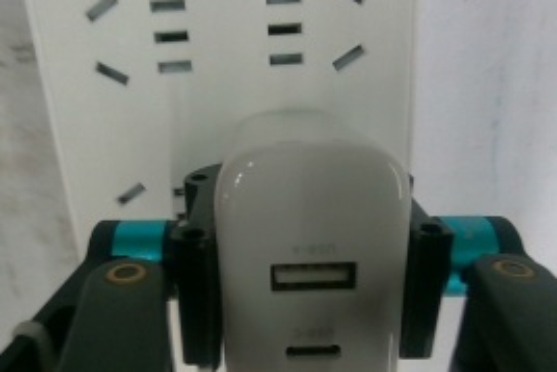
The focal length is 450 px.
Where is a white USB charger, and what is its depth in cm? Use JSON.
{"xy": [306, 279], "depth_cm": 8.3}
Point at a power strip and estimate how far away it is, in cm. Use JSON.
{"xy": [233, 71], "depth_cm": 10.2}
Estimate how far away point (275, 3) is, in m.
0.098
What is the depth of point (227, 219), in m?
0.079
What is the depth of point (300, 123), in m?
0.084
